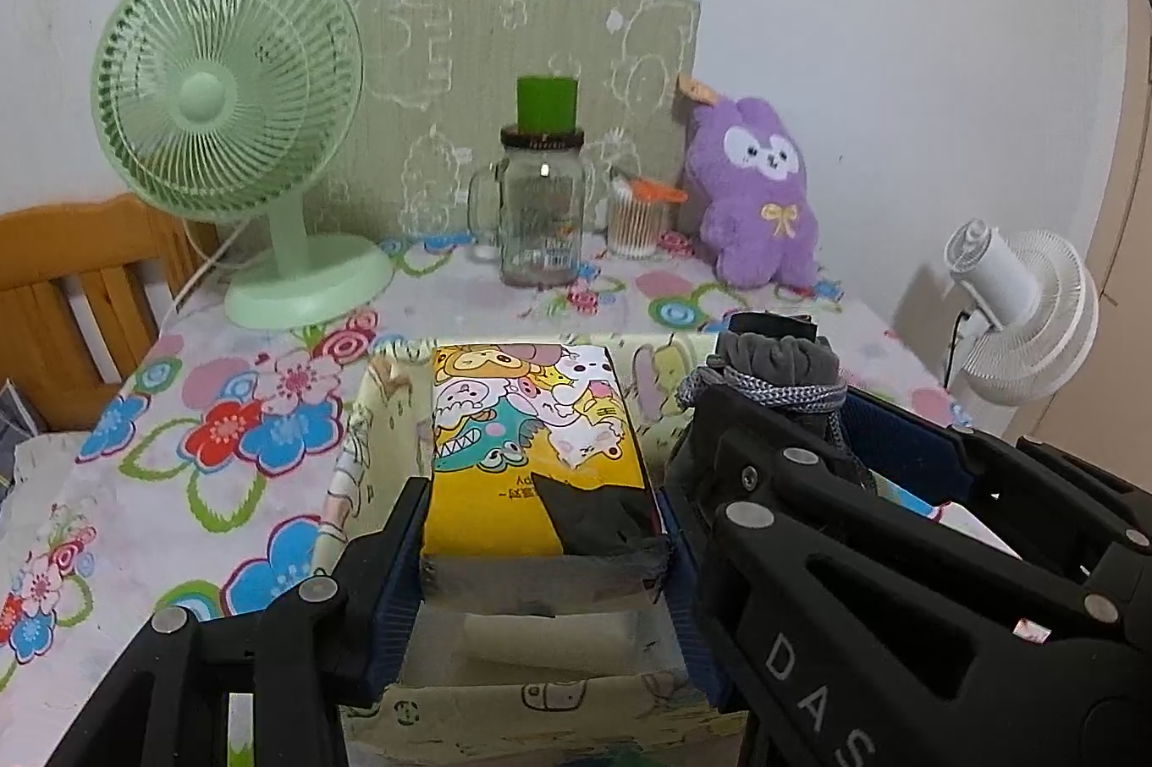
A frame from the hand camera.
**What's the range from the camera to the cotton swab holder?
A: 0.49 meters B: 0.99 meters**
A

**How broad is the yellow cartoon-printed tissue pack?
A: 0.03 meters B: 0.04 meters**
B

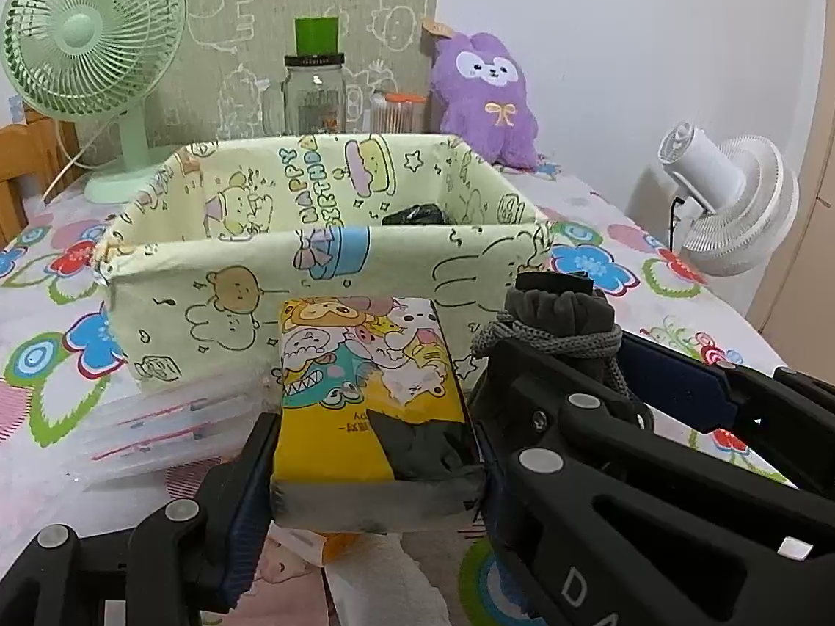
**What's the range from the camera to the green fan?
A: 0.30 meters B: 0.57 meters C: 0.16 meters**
A

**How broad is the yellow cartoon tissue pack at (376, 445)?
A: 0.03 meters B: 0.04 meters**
B

